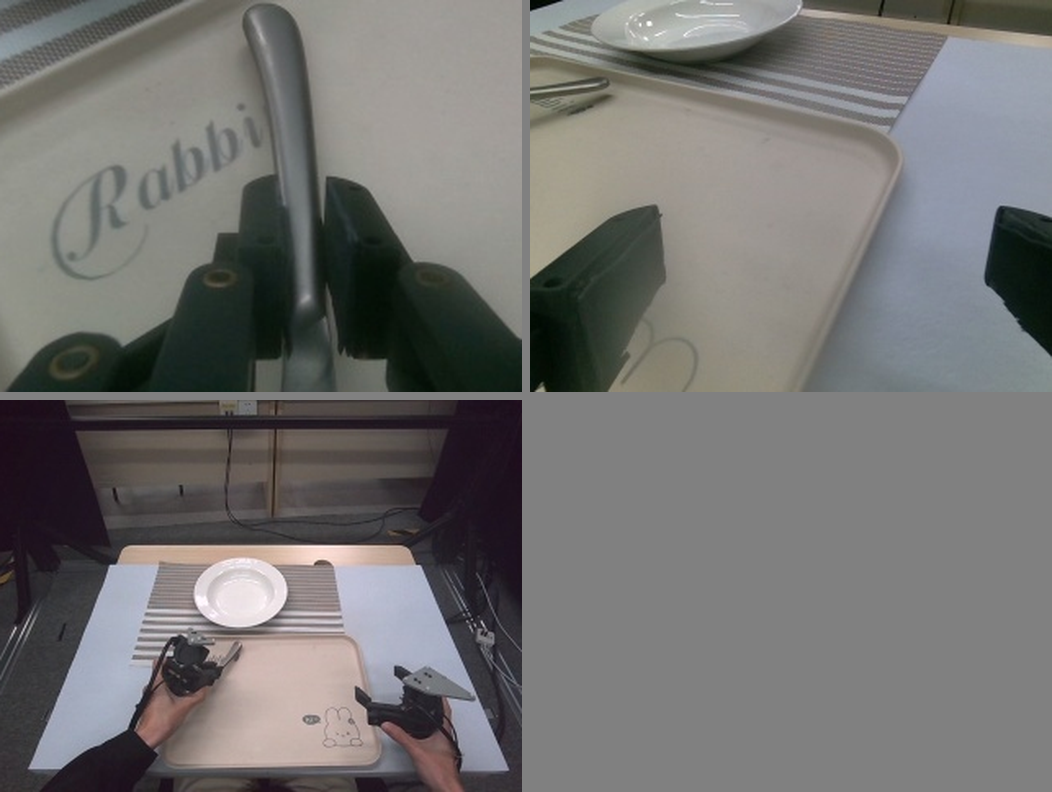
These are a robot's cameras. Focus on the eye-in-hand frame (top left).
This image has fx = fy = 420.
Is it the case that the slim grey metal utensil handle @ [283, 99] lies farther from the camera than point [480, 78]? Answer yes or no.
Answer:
No.
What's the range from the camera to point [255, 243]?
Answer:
About 7.8 cm.
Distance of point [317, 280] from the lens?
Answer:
About 9.0 cm.
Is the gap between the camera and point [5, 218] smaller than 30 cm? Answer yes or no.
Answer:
Yes.
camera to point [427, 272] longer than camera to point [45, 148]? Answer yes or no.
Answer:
No.
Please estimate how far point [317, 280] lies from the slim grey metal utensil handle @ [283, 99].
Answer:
About 5.0 cm.
